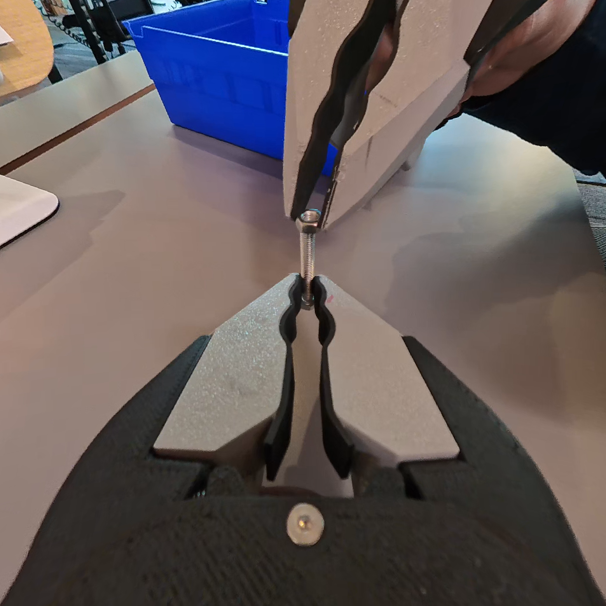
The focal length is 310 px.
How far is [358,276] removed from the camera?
24.3 cm

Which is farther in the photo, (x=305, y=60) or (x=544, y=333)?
(x=544, y=333)

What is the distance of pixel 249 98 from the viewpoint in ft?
1.035

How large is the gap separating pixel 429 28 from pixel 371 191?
5.0cm

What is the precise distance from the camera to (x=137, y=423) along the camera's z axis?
0.230 feet

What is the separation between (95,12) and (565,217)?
3132mm

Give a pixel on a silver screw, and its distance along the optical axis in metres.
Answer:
(305,524), 0.052 metres

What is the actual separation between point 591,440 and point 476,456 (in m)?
0.162

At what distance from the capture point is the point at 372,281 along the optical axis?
0.240 m

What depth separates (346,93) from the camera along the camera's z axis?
127 millimetres

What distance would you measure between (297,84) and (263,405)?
0.360 ft

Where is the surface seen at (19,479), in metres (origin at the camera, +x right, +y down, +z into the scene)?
(-0.144, 0.090, 0.160)

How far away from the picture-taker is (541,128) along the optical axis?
204mm

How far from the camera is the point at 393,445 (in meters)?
0.065

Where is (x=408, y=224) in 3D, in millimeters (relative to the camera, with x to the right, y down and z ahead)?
(96, -71, 281)

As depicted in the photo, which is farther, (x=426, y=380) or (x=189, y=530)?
(x=426, y=380)

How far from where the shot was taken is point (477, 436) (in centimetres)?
6.6

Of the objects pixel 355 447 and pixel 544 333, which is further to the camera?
pixel 544 333
